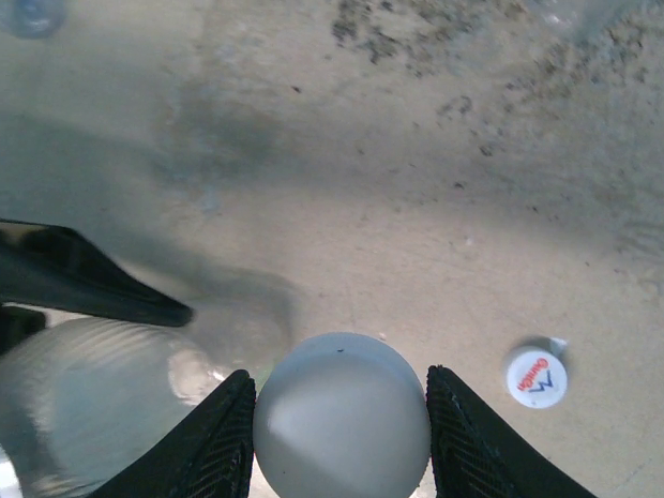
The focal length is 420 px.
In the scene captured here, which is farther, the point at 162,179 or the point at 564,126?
the point at 162,179

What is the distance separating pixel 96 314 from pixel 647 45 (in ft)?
1.016

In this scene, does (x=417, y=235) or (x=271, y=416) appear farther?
(x=417, y=235)

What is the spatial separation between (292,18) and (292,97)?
53 millimetres

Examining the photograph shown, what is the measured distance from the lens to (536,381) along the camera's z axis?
0.223 metres

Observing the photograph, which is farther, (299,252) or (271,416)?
(299,252)

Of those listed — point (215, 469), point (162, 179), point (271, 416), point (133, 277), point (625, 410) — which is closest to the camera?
point (215, 469)

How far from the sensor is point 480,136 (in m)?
0.247

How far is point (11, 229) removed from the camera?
0.483ft

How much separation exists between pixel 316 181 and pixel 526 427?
0.188m

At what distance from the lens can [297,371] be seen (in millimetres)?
93

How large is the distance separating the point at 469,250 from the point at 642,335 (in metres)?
0.104

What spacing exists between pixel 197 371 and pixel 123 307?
0.434ft

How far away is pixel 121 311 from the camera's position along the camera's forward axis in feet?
0.458

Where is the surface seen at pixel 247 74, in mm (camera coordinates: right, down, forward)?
(-54, -113, 270)

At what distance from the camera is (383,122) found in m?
0.256

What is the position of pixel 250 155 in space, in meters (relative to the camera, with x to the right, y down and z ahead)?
(-0.052, -0.059, 0.267)

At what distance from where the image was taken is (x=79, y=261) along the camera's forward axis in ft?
0.544

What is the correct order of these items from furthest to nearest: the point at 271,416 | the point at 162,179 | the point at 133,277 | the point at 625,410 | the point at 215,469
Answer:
the point at 162,179 → the point at 625,410 → the point at 133,277 → the point at 271,416 → the point at 215,469

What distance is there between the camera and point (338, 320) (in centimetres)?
25.3

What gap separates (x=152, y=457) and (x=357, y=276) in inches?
7.81

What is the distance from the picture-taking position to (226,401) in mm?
76

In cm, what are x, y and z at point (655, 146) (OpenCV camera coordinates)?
(18.3, -5.8, 23.3)
